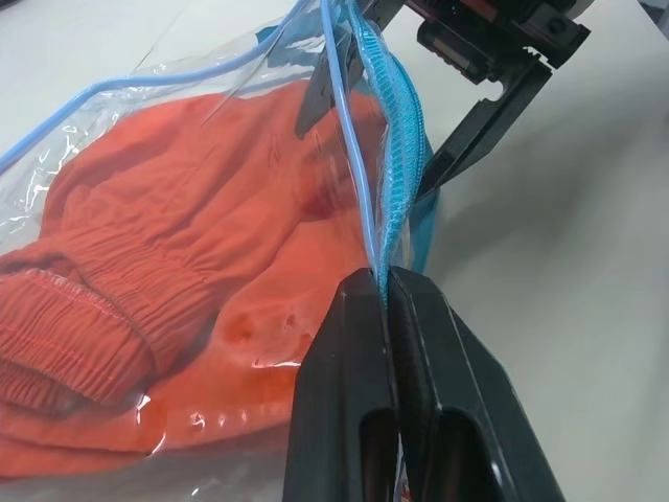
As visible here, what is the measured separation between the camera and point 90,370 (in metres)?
0.131

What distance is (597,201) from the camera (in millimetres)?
190

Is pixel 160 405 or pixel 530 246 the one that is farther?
pixel 530 246

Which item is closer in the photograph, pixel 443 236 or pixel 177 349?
pixel 177 349

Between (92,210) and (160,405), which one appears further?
(92,210)

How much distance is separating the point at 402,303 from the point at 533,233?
0.135 m

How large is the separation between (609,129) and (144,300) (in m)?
0.240

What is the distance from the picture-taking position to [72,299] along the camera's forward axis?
0.462 feet

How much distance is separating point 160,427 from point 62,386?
3.8 centimetres

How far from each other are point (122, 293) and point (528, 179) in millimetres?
187

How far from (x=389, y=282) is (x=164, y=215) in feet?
0.389

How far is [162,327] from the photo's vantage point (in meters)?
0.135

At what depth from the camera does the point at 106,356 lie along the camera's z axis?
0.132 m

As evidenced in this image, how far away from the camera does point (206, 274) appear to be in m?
0.147

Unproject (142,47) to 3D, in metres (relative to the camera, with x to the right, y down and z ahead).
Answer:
(-0.176, -0.188, 0.374)

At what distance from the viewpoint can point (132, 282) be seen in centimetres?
14.3

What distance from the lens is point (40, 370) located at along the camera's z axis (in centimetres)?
13.3

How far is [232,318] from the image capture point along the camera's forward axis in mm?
135

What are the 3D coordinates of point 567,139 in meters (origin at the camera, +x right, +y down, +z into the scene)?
(0.123, -0.060, 0.217)

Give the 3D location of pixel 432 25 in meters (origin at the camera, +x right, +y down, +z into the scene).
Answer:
(0.039, -0.091, 0.164)

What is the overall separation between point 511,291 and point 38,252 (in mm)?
188
